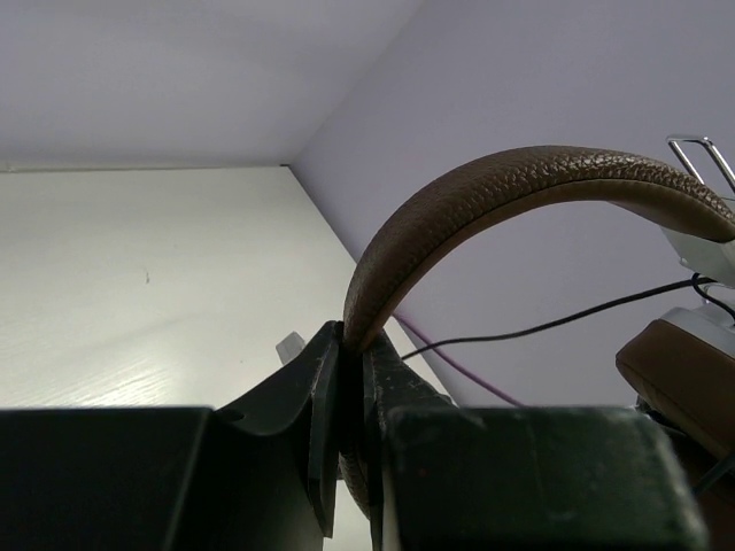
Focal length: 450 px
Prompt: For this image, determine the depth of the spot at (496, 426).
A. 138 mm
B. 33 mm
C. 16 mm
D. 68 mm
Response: B

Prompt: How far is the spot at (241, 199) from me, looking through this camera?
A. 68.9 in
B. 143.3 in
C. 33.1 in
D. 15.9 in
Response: C

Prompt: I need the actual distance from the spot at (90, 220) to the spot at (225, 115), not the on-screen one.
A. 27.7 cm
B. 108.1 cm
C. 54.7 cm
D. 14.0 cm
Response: A

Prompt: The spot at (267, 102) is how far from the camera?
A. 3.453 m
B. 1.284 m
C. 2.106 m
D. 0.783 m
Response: D

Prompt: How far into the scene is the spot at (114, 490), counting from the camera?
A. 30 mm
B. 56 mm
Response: A

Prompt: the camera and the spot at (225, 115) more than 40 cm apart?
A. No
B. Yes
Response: B

